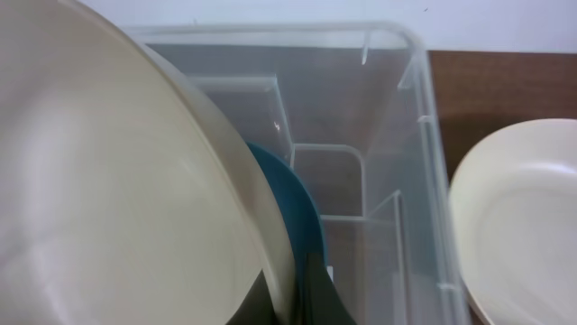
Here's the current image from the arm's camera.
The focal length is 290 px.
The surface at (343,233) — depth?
260 millimetres.
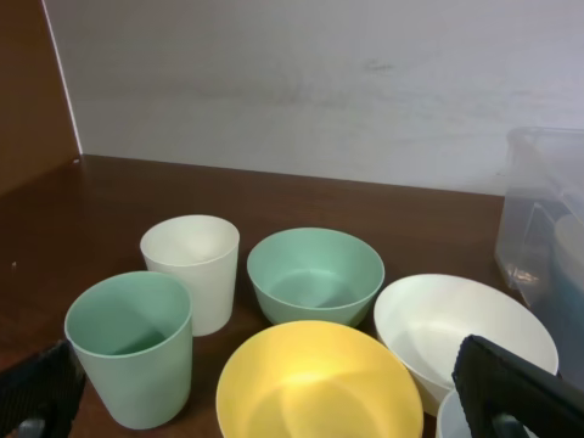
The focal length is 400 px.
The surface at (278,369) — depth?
282 millimetres.
